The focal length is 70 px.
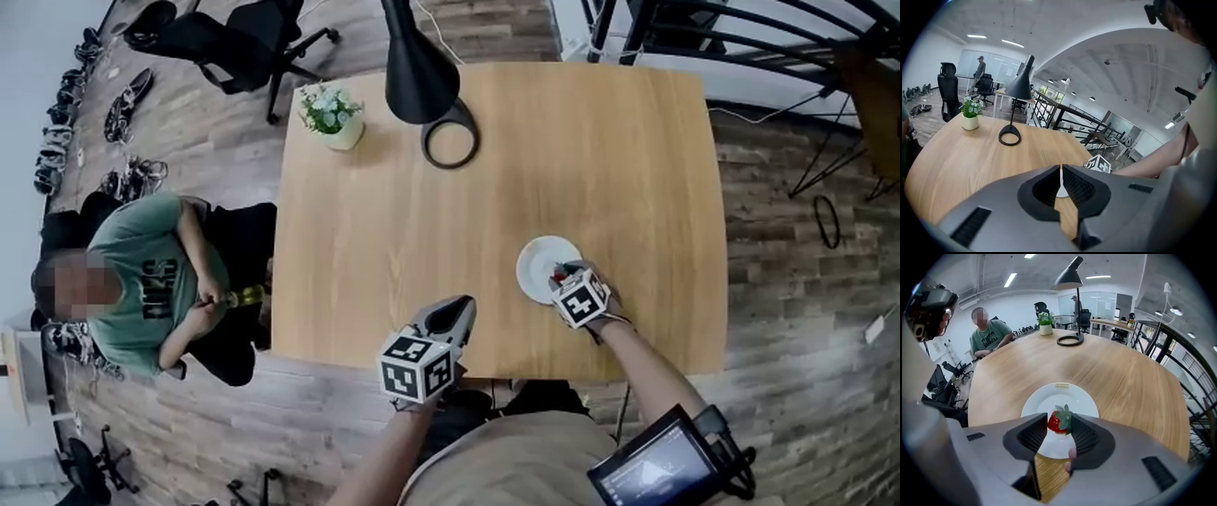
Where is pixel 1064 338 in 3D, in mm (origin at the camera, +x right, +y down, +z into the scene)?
(30, -252, 439)

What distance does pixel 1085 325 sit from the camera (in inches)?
94.40

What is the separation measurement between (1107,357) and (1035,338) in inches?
19.88

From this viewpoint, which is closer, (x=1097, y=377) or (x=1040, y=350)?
(x=1097, y=377)

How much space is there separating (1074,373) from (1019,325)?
5639 millimetres

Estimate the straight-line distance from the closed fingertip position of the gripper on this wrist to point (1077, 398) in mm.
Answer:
73

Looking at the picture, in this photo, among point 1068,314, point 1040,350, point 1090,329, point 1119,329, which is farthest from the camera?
point 1068,314

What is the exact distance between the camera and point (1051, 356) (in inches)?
12.02

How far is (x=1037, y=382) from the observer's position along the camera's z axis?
209 millimetres

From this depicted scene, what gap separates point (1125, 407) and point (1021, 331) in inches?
224.95

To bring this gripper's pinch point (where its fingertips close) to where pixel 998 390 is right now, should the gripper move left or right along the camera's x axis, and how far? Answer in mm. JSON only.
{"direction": "left", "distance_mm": 196}

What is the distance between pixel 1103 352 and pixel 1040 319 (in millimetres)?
529

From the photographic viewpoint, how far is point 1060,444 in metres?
0.105

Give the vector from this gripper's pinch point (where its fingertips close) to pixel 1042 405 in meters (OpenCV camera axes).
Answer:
(-0.033, 0.009, 0.055)

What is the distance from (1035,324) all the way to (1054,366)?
5.888 m

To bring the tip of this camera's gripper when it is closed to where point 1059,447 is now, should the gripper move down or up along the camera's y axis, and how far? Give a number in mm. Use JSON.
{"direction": "down", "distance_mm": 67}

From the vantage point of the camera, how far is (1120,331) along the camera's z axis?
181.7 centimetres

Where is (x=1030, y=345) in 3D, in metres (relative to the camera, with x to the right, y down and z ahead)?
(-0.180, -0.208, 0.425)

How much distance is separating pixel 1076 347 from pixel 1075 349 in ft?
0.055

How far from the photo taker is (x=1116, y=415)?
0.127 meters

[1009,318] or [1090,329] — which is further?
[1009,318]

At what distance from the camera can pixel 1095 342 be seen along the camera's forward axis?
1.273ft

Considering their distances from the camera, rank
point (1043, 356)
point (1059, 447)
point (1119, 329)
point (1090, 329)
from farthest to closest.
point (1119, 329)
point (1090, 329)
point (1043, 356)
point (1059, 447)

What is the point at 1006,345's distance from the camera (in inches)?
20.73

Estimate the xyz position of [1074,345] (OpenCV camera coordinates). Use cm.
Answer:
(7.3, -16.8, 35.9)

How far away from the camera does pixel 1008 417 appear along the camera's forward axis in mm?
144

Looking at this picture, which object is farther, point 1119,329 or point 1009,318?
point 1009,318
